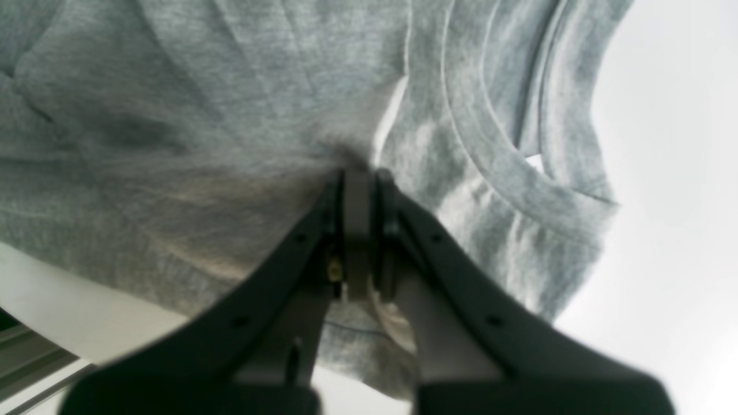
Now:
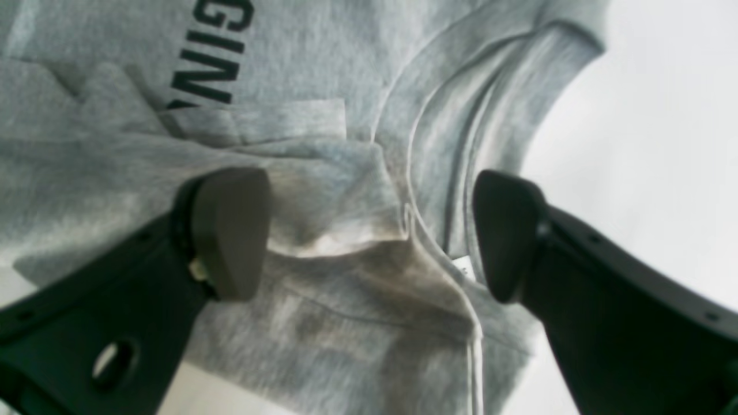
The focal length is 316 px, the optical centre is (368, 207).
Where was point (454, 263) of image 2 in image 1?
[527, 160]
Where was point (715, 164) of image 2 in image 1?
out of view
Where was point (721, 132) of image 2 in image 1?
out of view
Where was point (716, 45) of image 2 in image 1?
out of view
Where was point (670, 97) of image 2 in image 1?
out of view
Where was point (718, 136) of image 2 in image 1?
out of view
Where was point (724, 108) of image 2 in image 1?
out of view
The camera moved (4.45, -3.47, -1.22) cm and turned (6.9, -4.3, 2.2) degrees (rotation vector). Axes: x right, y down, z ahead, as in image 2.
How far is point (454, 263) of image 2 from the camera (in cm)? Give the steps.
Match in image 1: (527, 160)
Lens distortion: small
Without the rotation = (527, 160) rotated by (-6.9, 4.3, -2.2) degrees = (555, 191)
Disparity in x = 555 − 454 = 101 px
Pixels from centre = 555 − 368 = 187 px
Depth = (focal length × move right − pixels from centre × move ahead) / disparity = (316 × 4.45 − 187 × (-1.22)) / 101 = (1406.2 − (-228.14)) / 101 = 1634.34 / 101 = 16.2 cm
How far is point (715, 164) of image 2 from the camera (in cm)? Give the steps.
Match in image 1: out of view, so can't triangulate
Estimated depth ≈ 16.4 cm
